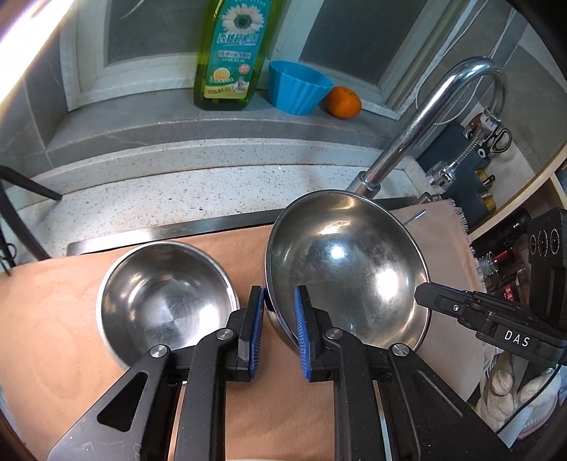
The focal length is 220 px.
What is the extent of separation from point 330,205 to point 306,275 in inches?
2.38

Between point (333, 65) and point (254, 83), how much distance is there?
24.2 cm

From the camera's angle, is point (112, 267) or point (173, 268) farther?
point (173, 268)

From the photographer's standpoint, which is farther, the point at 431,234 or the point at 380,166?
the point at 431,234

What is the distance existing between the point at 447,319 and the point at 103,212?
0.57 meters

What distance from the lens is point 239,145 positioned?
0.30 m

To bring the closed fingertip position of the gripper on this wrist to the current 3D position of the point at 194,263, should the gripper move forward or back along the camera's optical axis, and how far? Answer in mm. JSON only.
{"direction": "forward", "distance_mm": 31}

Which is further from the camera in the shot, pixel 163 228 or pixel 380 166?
pixel 163 228

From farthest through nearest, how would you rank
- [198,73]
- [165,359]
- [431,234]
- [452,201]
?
[452,201], [431,234], [198,73], [165,359]

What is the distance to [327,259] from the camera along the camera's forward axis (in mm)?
180

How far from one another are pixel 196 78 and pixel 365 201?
256mm

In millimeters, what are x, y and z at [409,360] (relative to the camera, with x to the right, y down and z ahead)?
(45, 44, 57)

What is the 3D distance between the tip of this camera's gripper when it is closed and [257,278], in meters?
0.09

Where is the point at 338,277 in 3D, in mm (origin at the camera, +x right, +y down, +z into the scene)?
(50, 36, 179)

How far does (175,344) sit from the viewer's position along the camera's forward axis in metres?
0.15

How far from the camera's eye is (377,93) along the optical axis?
1.495 feet

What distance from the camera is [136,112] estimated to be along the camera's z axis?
225 mm

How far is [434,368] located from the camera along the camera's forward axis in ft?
0.74

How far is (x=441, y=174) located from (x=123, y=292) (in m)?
0.46

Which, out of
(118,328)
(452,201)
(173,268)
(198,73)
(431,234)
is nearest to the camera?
(118,328)

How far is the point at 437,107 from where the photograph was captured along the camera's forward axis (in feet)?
0.47

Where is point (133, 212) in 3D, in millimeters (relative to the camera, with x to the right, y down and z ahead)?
(-198, -32, 245)

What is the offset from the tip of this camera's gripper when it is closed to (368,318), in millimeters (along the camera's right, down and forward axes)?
(76, 36, 36)

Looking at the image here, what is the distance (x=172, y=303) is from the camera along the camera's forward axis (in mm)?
165

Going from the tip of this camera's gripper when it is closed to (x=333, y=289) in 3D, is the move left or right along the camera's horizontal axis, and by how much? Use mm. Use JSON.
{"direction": "right", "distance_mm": 45}

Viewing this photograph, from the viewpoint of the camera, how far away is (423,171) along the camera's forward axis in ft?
1.52

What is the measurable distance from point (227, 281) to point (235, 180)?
0.679ft
